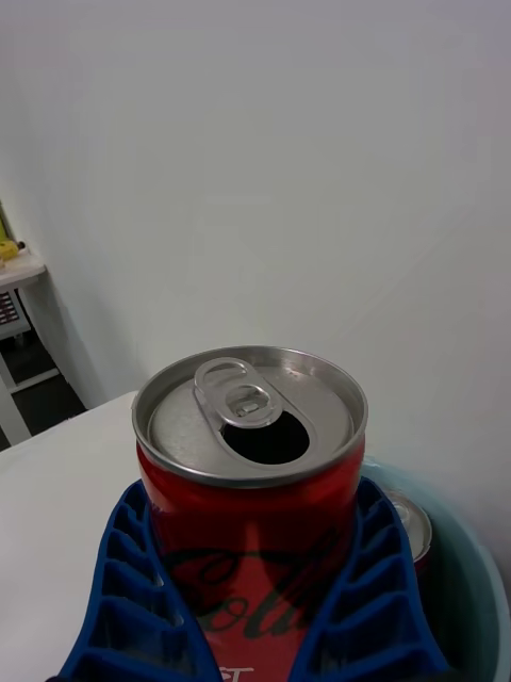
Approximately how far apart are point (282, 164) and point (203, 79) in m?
0.104

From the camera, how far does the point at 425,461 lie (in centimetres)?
28.1

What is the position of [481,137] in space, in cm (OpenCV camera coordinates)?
(9.8, -8.7, 17.5)

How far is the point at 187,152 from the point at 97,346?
2.897 feet

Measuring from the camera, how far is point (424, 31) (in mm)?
177

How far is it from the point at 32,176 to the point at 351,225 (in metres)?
0.989

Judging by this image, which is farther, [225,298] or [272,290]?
[225,298]

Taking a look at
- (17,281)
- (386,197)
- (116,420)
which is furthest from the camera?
(17,281)

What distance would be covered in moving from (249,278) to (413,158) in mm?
191

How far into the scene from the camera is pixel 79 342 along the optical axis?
4.657 feet

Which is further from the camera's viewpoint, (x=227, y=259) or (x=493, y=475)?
(x=227, y=259)

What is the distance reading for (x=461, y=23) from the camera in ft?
0.542

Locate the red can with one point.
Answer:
(250, 502)

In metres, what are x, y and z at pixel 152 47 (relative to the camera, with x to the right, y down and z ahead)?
(-0.085, -0.256, 0.356)

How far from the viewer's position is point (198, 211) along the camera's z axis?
402mm

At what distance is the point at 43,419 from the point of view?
2.277 metres

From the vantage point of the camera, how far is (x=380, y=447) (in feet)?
1.030

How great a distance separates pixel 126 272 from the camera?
2.209ft
